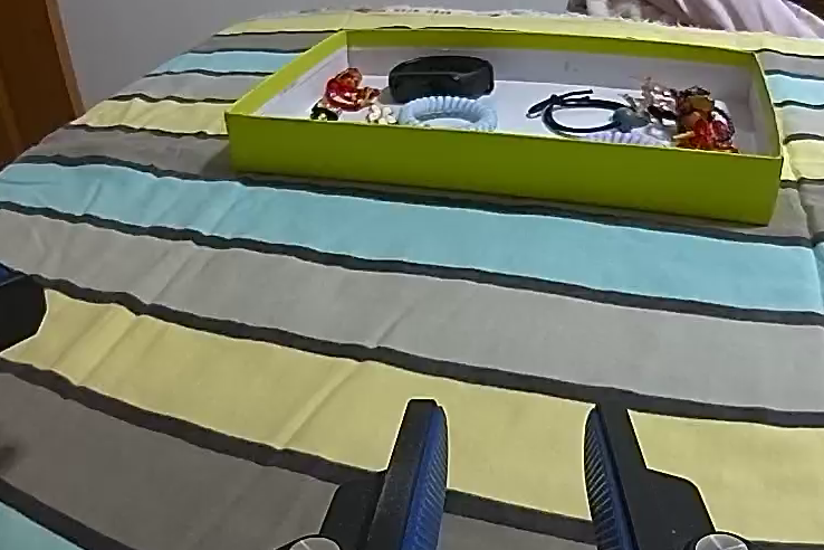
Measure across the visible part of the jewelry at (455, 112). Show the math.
True size ≈ 5.4 cm
Opposite edges: (400, 110), (496, 115)
Size in pixels = √((496 - 400)² + (115 - 110)²) = 96 px
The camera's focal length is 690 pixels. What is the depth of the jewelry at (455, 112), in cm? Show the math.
Distance from the camera = focal length × true size / size in pixels = 690 × 5.4 / 96 = 38.8 cm
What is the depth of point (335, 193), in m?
0.330
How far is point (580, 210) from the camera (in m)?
0.312
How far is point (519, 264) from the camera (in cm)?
27.9
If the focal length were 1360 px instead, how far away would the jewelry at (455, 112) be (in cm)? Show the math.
Distance from the camera = focal length × true size / size in pixels = 1360 × 5.4 / 96 = 76.5 cm
